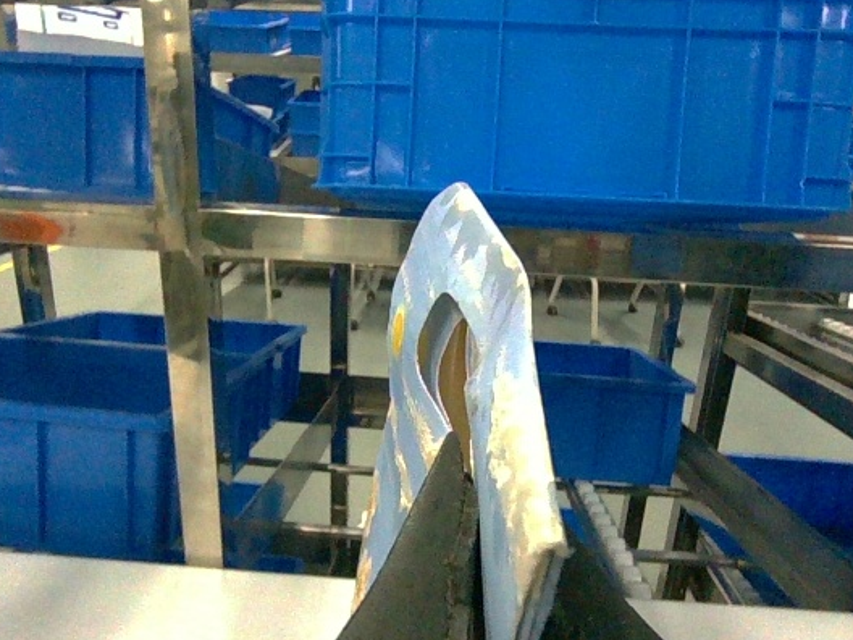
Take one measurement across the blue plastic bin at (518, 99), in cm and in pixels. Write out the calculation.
True span ≈ 39.6 cm
Endpoints: (325, 93), (849, 111)
Span in pixels = √((849 - 325)² + (111 - 93)²) = 524 px
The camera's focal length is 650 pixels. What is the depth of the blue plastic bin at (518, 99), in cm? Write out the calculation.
Depth = focal length · true span / span in pixels = 650 · 39.6 / 524 = 49.1 cm
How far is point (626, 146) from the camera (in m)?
0.487
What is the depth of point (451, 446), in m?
0.087
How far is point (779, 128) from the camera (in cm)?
48.1
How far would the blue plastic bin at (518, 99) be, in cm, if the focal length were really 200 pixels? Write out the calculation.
Depth = focal length · true span / span in pixels = 200 · 39.6 / 524 = 15.1 cm
